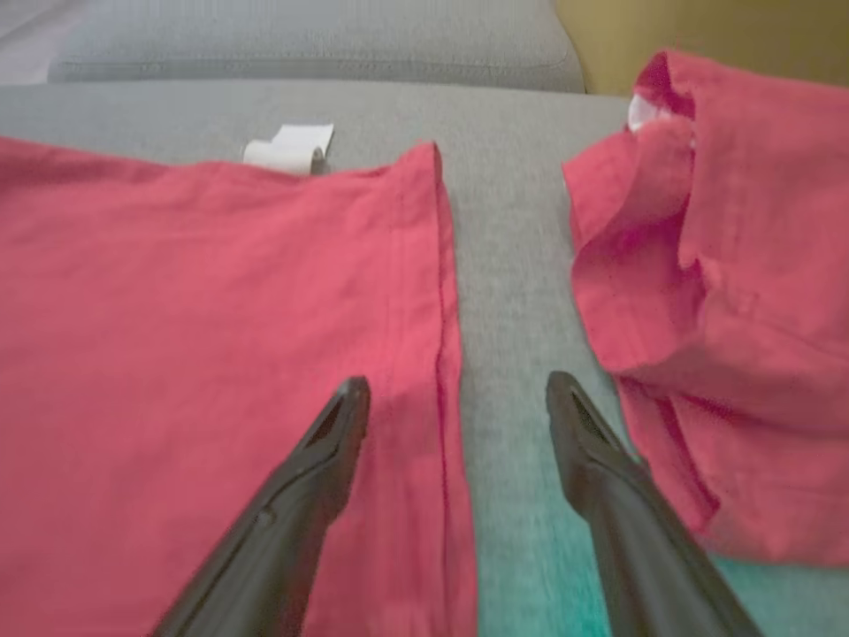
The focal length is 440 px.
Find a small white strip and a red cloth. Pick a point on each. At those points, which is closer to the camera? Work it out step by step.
Small white strip: at (290, 147), depth ≈ 18.7 cm
Red cloth: at (149, 355), depth ≈ 11.9 cm
Compare the depths: 11.9 < 18.7
Closer: red cloth
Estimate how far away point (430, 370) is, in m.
0.116
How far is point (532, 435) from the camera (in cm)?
11.6
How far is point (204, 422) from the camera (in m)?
0.110
